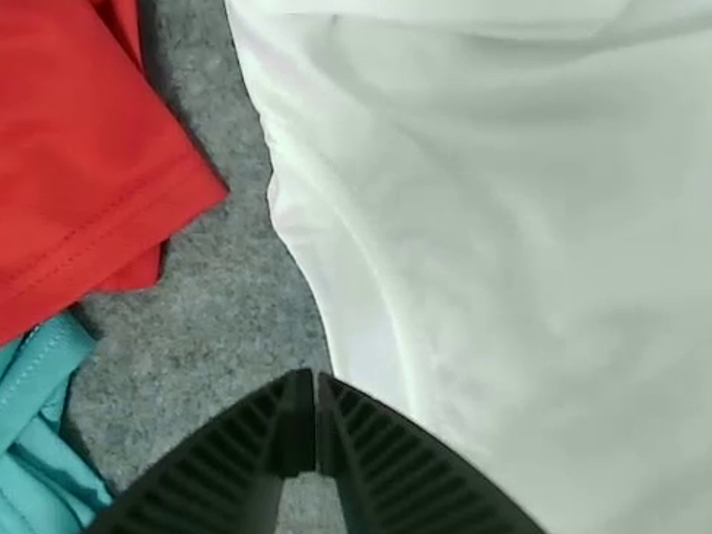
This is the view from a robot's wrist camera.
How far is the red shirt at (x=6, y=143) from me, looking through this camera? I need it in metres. 0.185 m
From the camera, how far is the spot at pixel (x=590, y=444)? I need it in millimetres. 207 mm
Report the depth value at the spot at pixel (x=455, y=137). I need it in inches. 7.9 in
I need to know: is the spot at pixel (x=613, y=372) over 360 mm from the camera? no
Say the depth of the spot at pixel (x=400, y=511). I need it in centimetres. 9.3 cm
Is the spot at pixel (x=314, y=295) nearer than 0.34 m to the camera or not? yes
